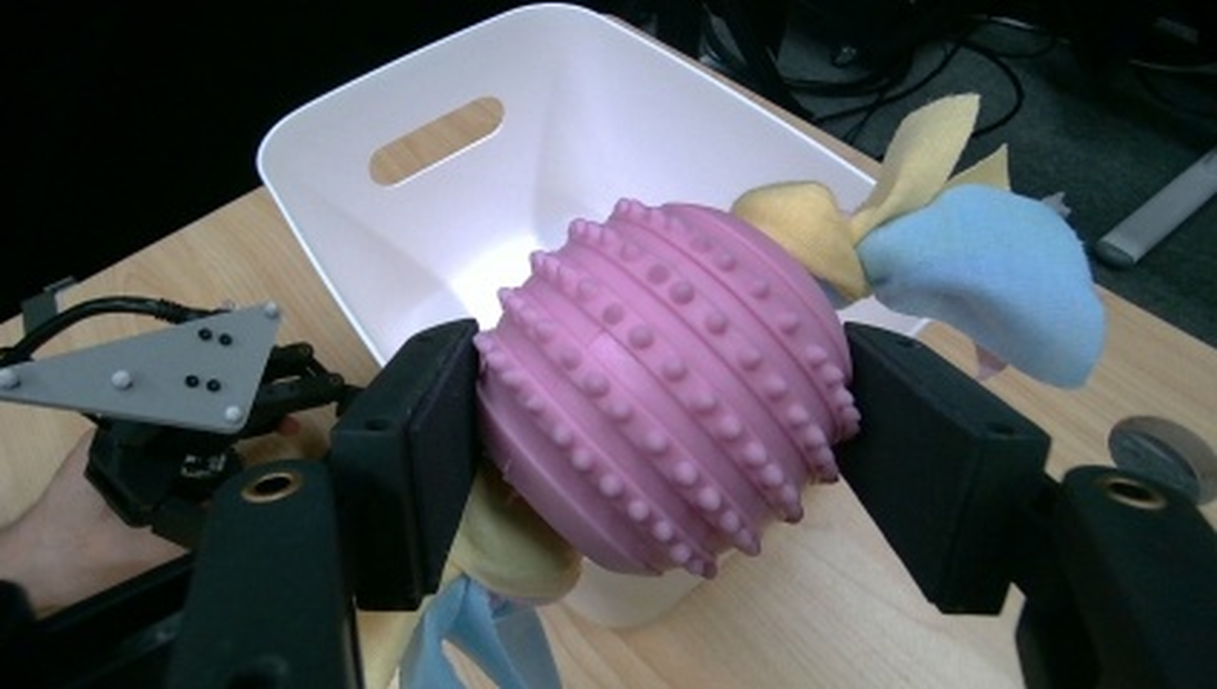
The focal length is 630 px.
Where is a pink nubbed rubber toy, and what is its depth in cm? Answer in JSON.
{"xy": [670, 411], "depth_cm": 8.5}
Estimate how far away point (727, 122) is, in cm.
27.6
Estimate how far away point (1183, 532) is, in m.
0.061
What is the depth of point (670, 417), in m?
0.085
